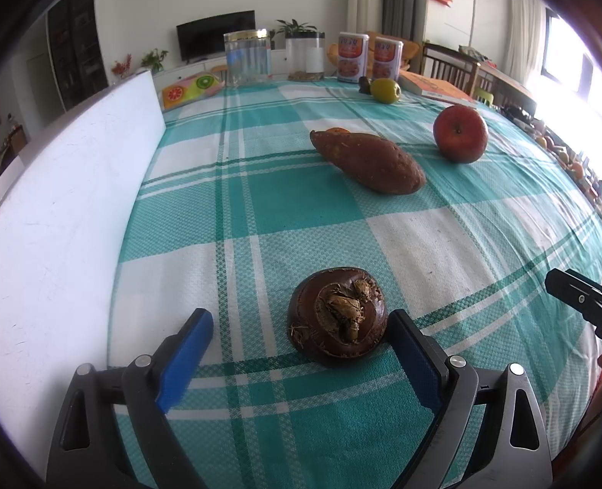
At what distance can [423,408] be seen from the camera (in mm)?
82

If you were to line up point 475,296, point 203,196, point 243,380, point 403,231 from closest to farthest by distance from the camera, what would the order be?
point 243,380 < point 475,296 < point 403,231 < point 203,196

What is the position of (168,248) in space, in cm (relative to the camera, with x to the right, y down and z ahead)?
(-9.0, 0.2, 14.2)

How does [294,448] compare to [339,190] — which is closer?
[294,448]

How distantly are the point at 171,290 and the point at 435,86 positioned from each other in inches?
25.51

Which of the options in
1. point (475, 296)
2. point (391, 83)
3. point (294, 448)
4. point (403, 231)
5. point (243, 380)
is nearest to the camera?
point (294, 448)

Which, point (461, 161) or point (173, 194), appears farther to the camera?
point (461, 161)

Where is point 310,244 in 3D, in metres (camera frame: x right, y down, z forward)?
(0.006, 0.000, 0.144)

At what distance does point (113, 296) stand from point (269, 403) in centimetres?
12.0

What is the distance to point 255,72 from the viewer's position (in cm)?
36.8

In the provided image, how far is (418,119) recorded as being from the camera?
29.8 cm

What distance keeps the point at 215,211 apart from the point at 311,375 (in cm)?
12.7

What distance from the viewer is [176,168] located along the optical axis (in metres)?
0.203

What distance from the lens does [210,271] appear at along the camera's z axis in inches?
5.18

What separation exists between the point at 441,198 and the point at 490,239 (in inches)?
2.20

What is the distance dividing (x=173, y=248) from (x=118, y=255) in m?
0.050

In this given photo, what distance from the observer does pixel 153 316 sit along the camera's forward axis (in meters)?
0.112

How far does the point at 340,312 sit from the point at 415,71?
2662 millimetres

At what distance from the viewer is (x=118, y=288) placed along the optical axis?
121 mm

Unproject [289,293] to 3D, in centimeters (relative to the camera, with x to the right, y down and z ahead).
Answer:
(-0.6, 2.6, 12.4)

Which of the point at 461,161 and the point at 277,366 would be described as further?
the point at 461,161

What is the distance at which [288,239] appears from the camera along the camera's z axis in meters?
0.146

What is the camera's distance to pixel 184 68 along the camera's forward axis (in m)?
1.775
